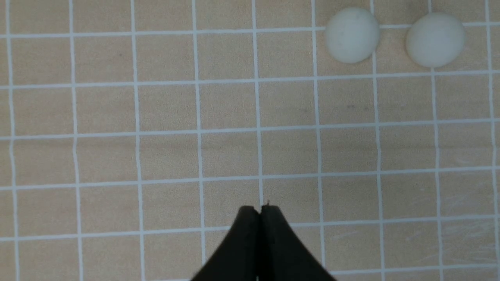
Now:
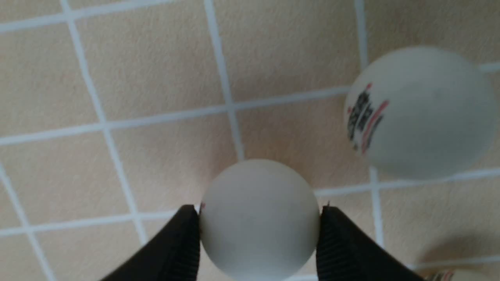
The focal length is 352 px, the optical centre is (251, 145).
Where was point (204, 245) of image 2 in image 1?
on the gripper
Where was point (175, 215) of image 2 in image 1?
on the gripper
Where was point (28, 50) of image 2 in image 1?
out of view
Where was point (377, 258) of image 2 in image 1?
on the gripper
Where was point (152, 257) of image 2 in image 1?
on the gripper
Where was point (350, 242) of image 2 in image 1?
on the gripper
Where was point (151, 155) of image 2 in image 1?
out of view
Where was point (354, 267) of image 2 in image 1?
on the gripper
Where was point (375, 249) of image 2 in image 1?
on the gripper
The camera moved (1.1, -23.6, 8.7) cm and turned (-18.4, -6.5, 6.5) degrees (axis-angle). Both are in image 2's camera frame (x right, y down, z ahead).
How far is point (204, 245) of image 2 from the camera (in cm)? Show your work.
Match in image 1: it moves with the camera, so can't triangulate
Estimated depth ≈ 10.9 cm
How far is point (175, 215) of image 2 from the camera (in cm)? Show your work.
Match in image 1: it moves with the camera, so can't triangulate
Estimated depth ≈ 10.7 cm
